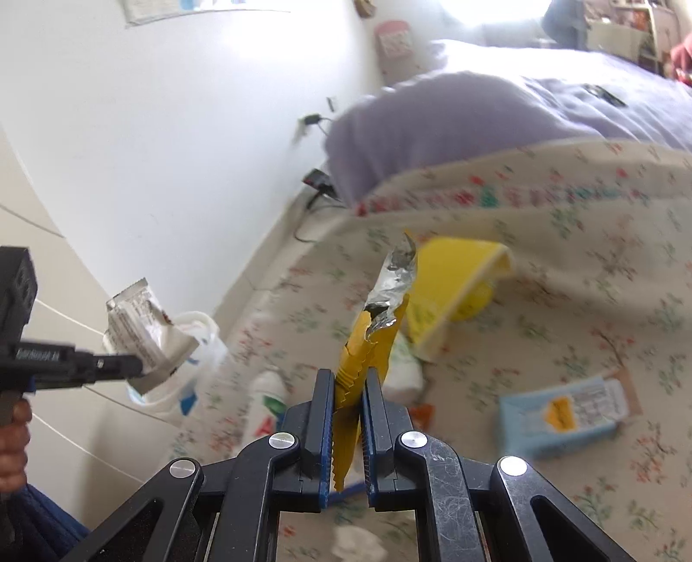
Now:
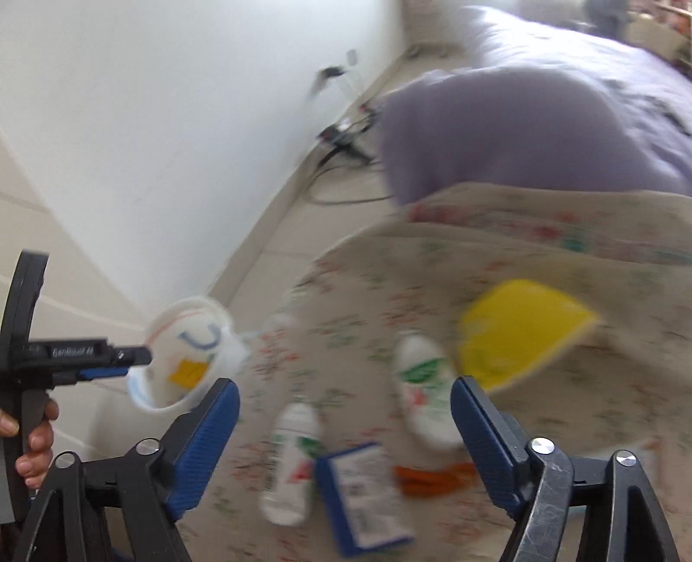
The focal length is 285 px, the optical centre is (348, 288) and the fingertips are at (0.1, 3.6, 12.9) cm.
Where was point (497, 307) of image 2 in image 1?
[421, 262]
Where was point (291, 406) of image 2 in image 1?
[260, 374]
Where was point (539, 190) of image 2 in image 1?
[451, 164]
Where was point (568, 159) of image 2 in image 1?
[472, 134]
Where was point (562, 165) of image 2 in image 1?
[467, 140]
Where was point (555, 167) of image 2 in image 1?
[462, 143]
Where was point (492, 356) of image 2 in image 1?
[424, 306]
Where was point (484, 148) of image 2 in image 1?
[405, 143]
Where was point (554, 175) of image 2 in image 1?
[462, 150]
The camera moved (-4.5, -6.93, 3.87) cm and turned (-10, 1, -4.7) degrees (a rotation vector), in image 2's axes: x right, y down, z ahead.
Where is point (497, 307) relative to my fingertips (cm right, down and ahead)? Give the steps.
Same point in image 1: (421, 262)
Lens distortion: significant, but it mostly cancels in the depth
Corrected for the turn = (421, 262) rotated by (10, -1, 4.7) degrees = (422, 217)
Shift in y = 217 - 307 = -90 px
Pixels from centre = 217 - 288 = -71 px
Depth = (focal length × move down - pixels from centre × move ahead) / shift = (285 × (-6.93) - (-71) × 3.87) / (-90) = (-1975.05 - (-274.77)) / (-90) = -1700.28 / (-90) = 18.9 cm
Right of the camera ≈ 11.0 cm
Down from the camera ≈ 1.4 cm
Offset = (right, down, depth) - fingertips = (11.0, 1.4, 18.9) - (0.1, 3.6, 12.9) = (10.9, -2.2, 6.0) cm
Between the fingers? no
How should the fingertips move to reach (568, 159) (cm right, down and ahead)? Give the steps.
Same point in image 1: (472, 134)
Lens distortion: too large to triangulate
Depth ≈ 15.6 cm
Right of the camera ≈ 17.2 cm
Down from the camera ≈ -10.1 cm
Offset = (right, down, depth) - fingertips = (17.2, -10.1, 15.6) - (0.1, 3.6, 12.9) = (17.1, -13.7, 2.7) cm
Between the fingers? no
